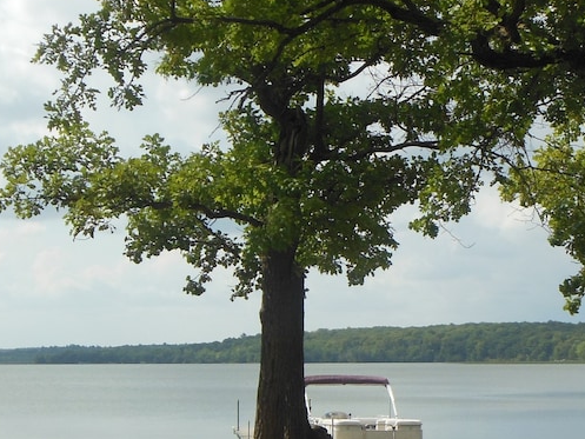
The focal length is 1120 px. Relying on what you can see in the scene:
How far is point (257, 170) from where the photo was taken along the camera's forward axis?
525 inches

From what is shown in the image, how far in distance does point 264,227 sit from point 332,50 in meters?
2.67

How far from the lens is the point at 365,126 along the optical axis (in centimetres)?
1439

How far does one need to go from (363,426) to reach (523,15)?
537 inches

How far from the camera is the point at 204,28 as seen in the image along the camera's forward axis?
35.2ft

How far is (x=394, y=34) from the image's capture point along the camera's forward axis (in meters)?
12.5

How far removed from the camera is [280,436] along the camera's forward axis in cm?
1404

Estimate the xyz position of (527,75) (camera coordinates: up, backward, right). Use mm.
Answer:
(1355, -10474, 2225)

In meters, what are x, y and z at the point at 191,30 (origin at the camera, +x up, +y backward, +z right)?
(1.81, -10.80, -0.96)

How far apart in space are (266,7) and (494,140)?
3.32 metres

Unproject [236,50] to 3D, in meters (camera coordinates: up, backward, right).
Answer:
(1.89, -12.56, -0.62)

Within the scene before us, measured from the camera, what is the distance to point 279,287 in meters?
14.4

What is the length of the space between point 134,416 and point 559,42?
4010 centimetres

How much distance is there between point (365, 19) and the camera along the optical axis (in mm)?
11110

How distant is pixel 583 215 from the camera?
12.6m

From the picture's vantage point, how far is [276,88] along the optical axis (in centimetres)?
1442

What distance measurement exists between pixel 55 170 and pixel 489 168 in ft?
18.5
